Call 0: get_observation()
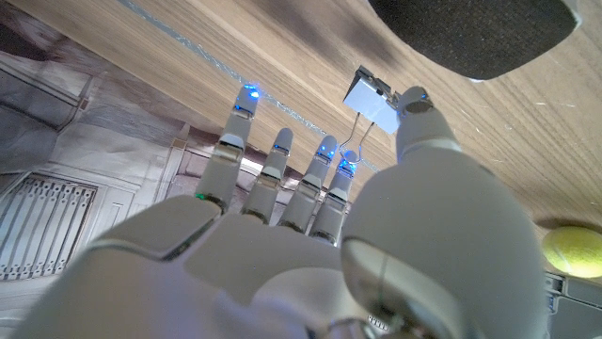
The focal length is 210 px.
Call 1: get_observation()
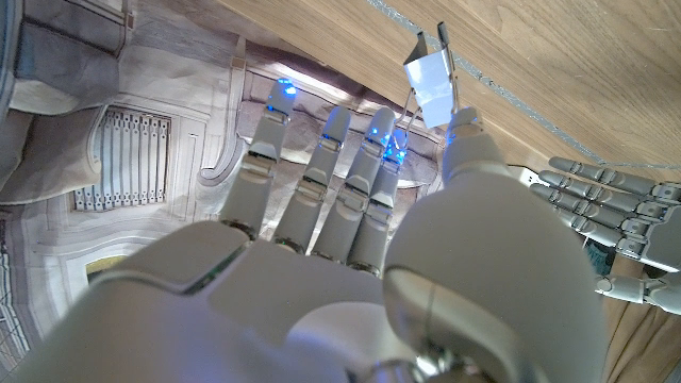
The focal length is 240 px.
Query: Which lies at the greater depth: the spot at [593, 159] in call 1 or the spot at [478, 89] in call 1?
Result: The spot at [593, 159] in call 1
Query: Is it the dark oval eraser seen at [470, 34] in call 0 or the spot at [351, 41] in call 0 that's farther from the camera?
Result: The spot at [351, 41] in call 0
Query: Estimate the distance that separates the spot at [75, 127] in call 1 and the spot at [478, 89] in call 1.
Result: 70.2 cm
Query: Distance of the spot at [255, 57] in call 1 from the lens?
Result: 48.2 cm
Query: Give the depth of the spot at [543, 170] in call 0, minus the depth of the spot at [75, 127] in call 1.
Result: -17.3 cm
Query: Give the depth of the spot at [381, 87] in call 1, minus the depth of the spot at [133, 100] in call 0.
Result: 10.0 cm
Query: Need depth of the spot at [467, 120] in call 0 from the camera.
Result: 22.0 cm
